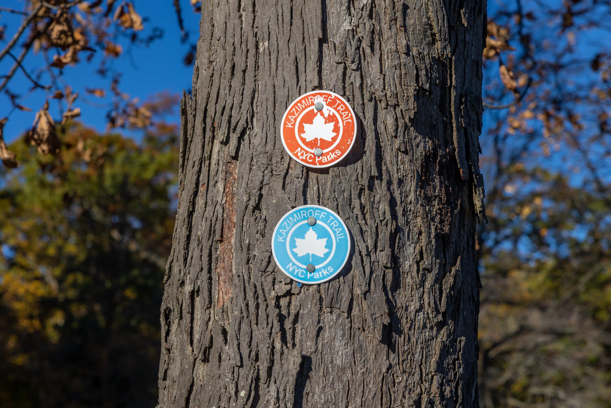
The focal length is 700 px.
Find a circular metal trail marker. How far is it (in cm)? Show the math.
Location: (311, 244)
Edge pixels: (277, 224), (345, 264)
Apparent span = √((345 - 277)² + (264 - 224)²) = 79 px
Actual span ≈ 8.8 cm
Depth = focal length × actual span / apparent span = 700 × 8.8 / 79 = 78.0 cm
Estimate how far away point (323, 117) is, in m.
0.815
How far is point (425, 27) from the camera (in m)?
0.842
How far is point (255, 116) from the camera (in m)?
0.829
